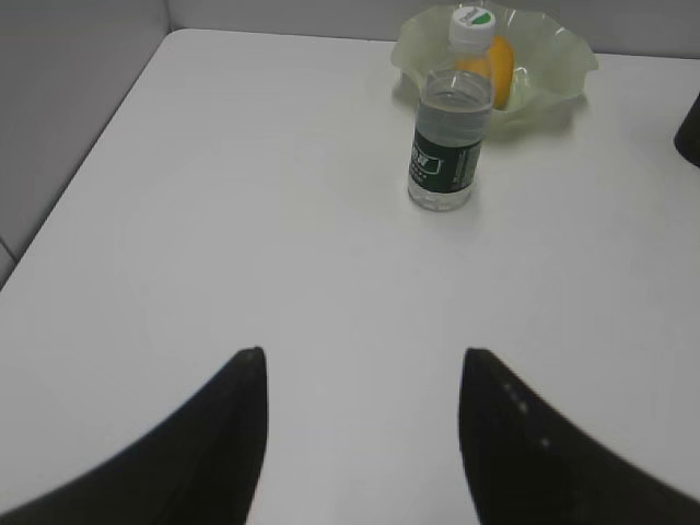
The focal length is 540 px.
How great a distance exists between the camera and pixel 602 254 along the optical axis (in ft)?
1.492

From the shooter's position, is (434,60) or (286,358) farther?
(434,60)

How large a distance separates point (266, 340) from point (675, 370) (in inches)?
11.47

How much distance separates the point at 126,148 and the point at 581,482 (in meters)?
0.549

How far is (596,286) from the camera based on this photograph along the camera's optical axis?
433mm

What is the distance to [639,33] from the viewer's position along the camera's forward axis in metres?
0.669

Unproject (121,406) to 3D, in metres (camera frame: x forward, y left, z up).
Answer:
(0.358, 0.151, -0.108)

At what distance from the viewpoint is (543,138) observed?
56.2cm

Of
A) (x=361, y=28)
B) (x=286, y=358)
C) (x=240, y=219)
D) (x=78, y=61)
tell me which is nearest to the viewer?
(x=286, y=358)

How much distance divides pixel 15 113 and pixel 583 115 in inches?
21.51

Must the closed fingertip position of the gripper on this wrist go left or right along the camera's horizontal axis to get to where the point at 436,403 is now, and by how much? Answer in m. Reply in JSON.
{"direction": "right", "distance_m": 0.056}

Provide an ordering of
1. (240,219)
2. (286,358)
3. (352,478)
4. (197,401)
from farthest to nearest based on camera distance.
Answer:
(240,219), (286,358), (352,478), (197,401)

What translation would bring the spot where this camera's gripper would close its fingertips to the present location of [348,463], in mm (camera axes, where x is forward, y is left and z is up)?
(216, 4, -101)

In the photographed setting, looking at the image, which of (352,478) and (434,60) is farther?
(434,60)

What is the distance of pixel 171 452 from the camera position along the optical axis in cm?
7.7

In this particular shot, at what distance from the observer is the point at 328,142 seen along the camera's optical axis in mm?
552

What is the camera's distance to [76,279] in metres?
0.429

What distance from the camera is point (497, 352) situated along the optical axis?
1.280 ft

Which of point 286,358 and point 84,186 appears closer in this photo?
point 286,358

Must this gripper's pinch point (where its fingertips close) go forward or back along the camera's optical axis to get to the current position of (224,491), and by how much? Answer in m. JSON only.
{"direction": "back", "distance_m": 0.031}

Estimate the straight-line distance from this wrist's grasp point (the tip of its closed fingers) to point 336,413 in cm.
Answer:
24.9

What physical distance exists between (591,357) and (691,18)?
49.8 centimetres

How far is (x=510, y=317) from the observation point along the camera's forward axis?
410 mm

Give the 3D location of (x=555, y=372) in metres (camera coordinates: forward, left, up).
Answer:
(0.380, -0.144, -0.091)

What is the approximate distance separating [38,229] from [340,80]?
13.89 inches

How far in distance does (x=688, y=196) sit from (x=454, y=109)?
0.262m

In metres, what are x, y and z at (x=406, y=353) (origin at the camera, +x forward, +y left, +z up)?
(0.388, -0.041, -0.080)
